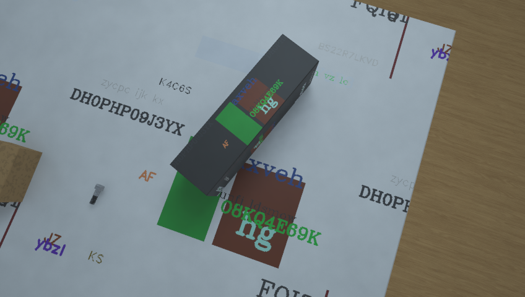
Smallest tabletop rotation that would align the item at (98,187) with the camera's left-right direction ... 68 deg
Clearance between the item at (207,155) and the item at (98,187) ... 0.095 m
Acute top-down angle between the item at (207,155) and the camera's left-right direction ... 51 deg
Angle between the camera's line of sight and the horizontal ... 81 deg
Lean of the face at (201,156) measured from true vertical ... 90 deg
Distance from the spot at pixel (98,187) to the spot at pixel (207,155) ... 0.149 m
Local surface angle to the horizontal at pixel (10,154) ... 0 deg
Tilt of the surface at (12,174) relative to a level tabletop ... 90 deg
